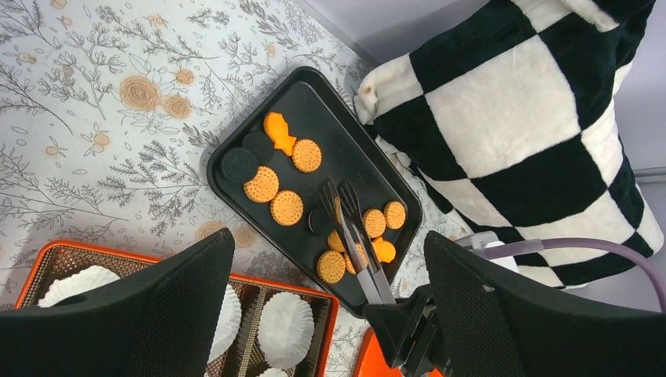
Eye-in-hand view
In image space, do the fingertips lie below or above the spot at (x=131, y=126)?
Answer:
below
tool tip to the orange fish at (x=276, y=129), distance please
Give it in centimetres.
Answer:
33.2 centimetres
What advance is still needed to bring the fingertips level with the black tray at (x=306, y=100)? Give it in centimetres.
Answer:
34.9 centimetres
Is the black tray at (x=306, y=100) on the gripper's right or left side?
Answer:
left
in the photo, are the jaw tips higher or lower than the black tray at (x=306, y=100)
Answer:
lower
